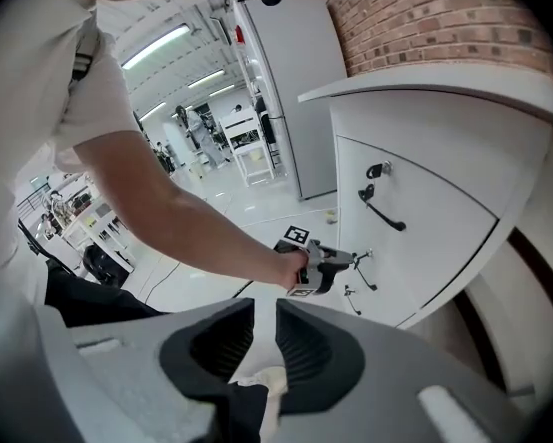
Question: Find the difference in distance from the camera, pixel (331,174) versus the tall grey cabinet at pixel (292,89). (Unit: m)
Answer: 0.396 m.

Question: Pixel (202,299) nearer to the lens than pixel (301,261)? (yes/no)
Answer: No.

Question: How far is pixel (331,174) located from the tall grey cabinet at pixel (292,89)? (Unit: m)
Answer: 0.663 m.

